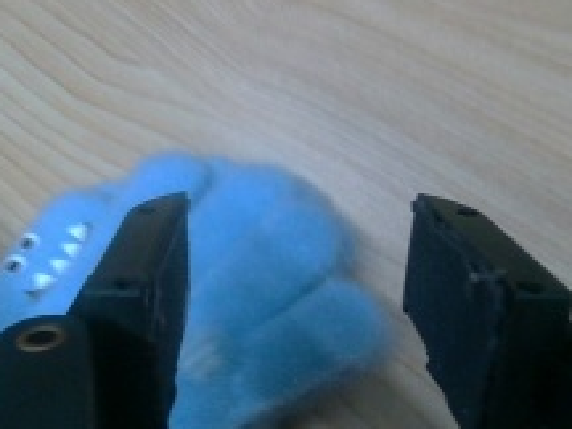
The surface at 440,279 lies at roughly 91 mm from the camera.
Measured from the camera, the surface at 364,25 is 183 mm away.
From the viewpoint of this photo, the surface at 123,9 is 196 mm away.
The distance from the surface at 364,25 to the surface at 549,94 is 58 mm.
